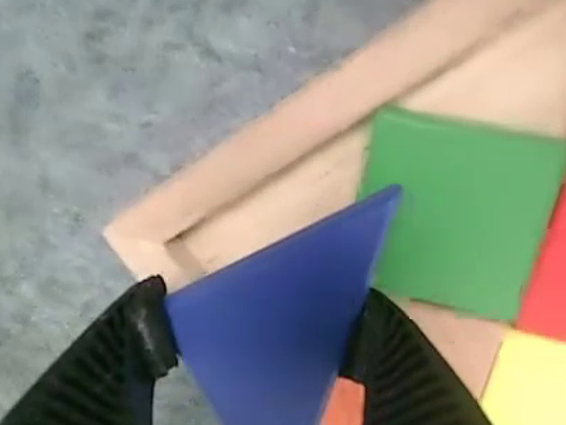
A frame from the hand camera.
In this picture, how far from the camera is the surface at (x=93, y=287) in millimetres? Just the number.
157
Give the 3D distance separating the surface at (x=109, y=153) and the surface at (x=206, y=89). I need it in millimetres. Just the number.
26
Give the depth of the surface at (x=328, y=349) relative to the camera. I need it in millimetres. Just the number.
121
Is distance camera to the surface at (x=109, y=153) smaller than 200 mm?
Yes.
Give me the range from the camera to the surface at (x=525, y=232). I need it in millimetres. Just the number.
134
